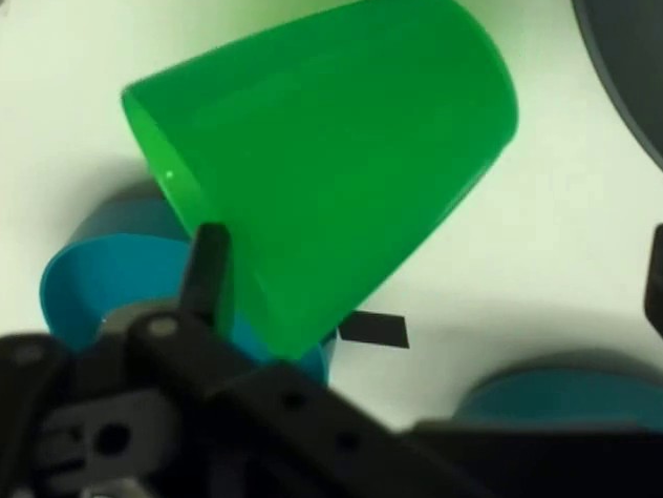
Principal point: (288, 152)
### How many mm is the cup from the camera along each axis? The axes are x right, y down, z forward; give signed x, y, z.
(11, -2, 163)

